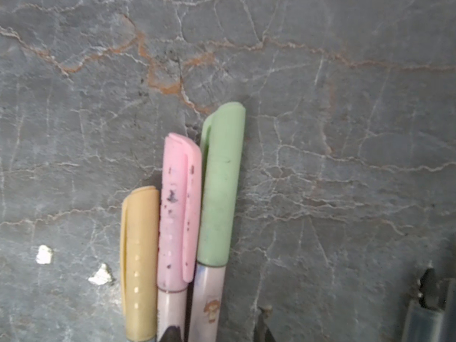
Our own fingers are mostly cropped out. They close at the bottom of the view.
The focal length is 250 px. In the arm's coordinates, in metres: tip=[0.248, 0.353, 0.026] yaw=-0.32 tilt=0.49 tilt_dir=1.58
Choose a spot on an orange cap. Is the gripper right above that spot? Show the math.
Orange cap: at (139, 261)
Where the gripper would land: (213, 335)
Offset right in the image: about -0.029 m
Offset up in the image: about 0.027 m
Image right, in the arm's axes = (cos(yaw), sin(yaw)) = (cos(-0.32), sin(-0.32)) = (0.949, -0.315)
Image up, in the arm's axes = (-sin(yaw), cos(yaw)) = (0.315, 0.949)
Move = offset right * image right + offset up * image up = -0.029 * (0.949, -0.315) + 0.027 * (0.315, 0.949) = (-0.019, 0.035) m
New position = tip + move = (0.248, 0.353) + (-0.019, 0.035) = (0.229, 0.388) m
Length of the move = sqrt((-0.019)^2 + 0.035^2) = 0.040 m
Lined up (within 0.02 m)? 0.040 >= 0.02, so no
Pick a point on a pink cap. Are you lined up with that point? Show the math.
Pink cap: at (179, 211)
Where the gripper would land: (213, 335)
Offset right in the image: about -0.012 m
Offset up in the image: about 0.046 m
Image right, in the arm's axes = (cos(yaw), sin(yaw)) = (cos(-0.32), sin(-0.32)) = (0.949, -0.315)
Image up, in the arm's axes = (-sin(yaw), cos(yaw)) = (0.315, 0.949)
Move = offset right * image right + offset up * image up = -0.012 * (0.949, -0.315) + 0.046 * (0.315, 0.949) = (0.003, 0.047) m
New position = tip + move = (0.248, 0.353) + (0.003, 0.047) = (0.251, 0.400) m
Length of the move = sqrt(0.003^2 + 0.047^2) = 0.047 m
Lined up (within 0.02 m)? 0.047 >= 0.02, so no
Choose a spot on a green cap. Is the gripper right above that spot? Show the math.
Green cap: at (221, 184)
Where the gripper would land: (213, 335)
Offset right in the image: about 0.004 m
Offset up in the image: about 0.055 m
Image right, in the arm's axes = (cos(yaw), sin(yaw)) = (cos(-0.32), sin(-0.32)) = (0.949, -0.315)
Image up, in the arm's axes = (-sin(yaw), cos(yaw)) = (0.315, 0.949)
Move = offset right * image right + offset up * image up = 0.004 * (0.949, -0.315) + 0.055 * (0.315, 0.949) = (0.021, 0.051) m
New position = tip + move = (0.248, 0.353) + (0.021, 0.051) = (0.269, 0.404) m
Length of the move = sqrt(0.021^2 + 0.051^2) = 0.055 m
Lined up (within 0.02 m)? 0.055 >= 0.02, so no
